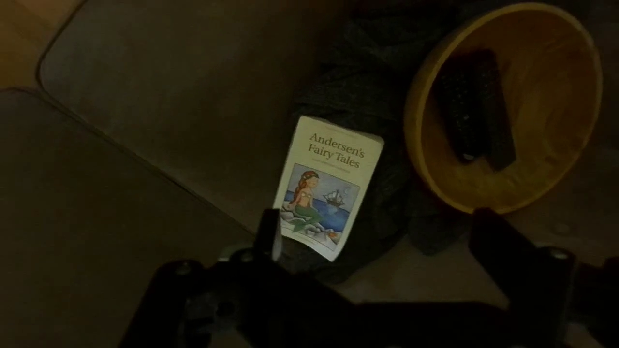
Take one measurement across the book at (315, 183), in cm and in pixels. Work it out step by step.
True size ≈ 12.6 cm
Edges: (283, 172), (361, 201)
Apparent size = sqrt((361 - 283)^2 + (201 - 172)^2) = 83 px
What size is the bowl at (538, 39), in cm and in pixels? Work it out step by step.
True size ≈ 27.4 cm
Edges: (418, 173), (593, 42)
Apparent size = sqrt((593 - 418)^2 + (173 - 42)^2) = 219 px
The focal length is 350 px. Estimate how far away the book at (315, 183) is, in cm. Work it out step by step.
Distance = focal length * true size / apparent size = 350 * 12.6 / 83 = 53.1 cm
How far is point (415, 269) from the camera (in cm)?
59.1
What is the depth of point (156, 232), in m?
0.541
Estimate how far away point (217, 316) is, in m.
0.113
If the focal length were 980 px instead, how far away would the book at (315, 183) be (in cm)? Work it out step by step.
Distance = focal length * true size / apparent size = 980 * 12.6 / 83 = 148.8 cm
